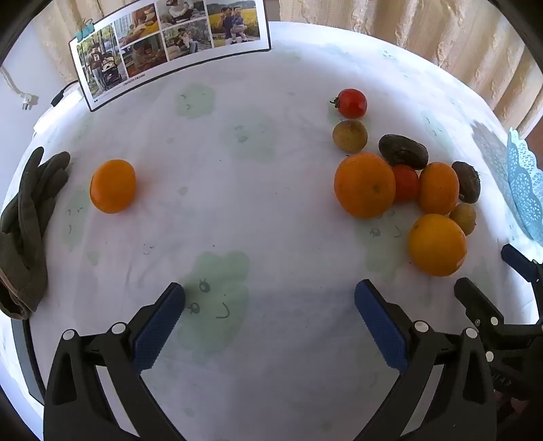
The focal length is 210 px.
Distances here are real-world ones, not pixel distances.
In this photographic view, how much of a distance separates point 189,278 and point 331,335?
87 mm

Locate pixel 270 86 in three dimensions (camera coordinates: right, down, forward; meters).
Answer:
(0.001, -0.143, 0.183)

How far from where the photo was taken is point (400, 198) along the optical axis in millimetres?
120

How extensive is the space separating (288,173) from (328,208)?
3.6 centimetres

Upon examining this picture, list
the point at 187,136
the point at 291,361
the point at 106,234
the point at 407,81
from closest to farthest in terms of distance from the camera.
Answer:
the point at 291,361
the point at 106,234
the point at 187,136
the point at 407,81

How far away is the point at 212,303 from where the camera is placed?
10.8 cm

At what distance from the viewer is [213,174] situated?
0.140 metres

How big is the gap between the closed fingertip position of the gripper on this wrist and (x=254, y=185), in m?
0.061

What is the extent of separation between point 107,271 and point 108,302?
2.2 cm

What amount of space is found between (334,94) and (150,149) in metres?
0.187

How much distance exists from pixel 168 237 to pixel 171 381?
0.304 feet

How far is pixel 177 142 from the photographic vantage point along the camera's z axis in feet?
0.505

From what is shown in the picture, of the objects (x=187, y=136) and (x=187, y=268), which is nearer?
(x=187, y=268)

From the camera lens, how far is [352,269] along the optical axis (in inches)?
4.49

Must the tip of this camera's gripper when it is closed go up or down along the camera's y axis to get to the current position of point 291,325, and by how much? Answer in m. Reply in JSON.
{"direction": "down", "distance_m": 0.020}

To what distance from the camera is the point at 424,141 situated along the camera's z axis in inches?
6.17

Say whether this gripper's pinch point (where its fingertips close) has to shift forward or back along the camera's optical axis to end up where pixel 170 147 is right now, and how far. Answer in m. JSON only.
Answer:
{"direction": "forward", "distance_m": 0.022}

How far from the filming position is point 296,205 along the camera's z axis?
0.130 metres

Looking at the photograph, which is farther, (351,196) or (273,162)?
(273,162)

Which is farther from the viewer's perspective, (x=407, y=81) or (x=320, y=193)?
(x=407, y=81)

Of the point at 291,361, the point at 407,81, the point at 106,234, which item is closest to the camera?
the point at 291,361

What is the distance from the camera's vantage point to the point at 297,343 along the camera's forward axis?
0.100 meters

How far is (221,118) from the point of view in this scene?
16.3cm

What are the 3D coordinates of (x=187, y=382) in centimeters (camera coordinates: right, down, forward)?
(-4.8, 9.3, 8.9)

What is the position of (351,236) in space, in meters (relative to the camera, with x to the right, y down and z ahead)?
(0.050, 0.007, 0.122)

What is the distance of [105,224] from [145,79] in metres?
0.226

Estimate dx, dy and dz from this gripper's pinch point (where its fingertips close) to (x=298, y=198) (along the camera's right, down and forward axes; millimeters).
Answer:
(19, -51, 1)
